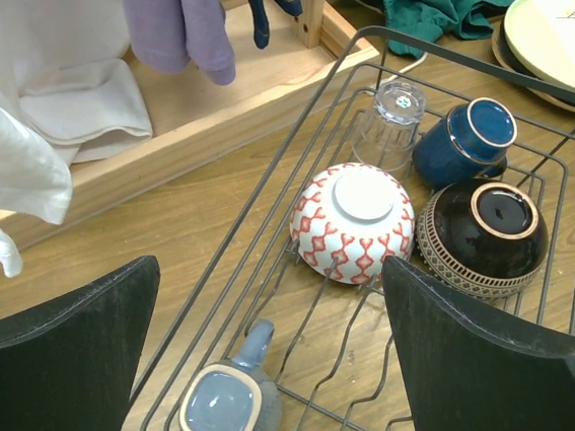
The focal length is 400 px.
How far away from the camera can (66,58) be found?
43.8 centimetres

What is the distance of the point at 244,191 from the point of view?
42.0cm

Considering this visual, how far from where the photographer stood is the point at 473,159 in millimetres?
345

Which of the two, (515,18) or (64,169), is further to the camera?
(515,18)

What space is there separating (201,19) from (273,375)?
288mm

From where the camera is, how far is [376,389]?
330mm

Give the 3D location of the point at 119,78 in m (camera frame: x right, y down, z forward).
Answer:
(-0.190, -0.155, 0.445)

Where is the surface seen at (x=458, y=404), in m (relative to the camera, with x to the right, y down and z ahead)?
(0.037, 0.041, 0.085)

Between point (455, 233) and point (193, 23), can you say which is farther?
point (455, 233)

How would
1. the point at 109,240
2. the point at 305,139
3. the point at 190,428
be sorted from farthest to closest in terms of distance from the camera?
the point at 305,139, the point at 109,240, the point at 190,428

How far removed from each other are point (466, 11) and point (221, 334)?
19.87 inches

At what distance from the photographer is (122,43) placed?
1.506ft

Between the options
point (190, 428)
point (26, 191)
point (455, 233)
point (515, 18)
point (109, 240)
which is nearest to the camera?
point (190, 428)

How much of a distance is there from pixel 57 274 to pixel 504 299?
1.381 feet

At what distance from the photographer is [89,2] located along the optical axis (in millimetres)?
420

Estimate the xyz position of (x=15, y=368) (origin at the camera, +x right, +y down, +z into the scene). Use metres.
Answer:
(-0.050, 0.028, 0.072)

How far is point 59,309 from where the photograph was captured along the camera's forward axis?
0.305 feet

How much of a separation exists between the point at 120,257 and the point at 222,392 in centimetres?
20.9

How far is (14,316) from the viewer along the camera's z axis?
0.090 meters

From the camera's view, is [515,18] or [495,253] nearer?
[495,253]

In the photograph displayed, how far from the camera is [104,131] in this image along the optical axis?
39.9 centimetres

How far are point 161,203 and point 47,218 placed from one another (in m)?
0.150

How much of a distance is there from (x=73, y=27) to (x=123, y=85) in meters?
0.077
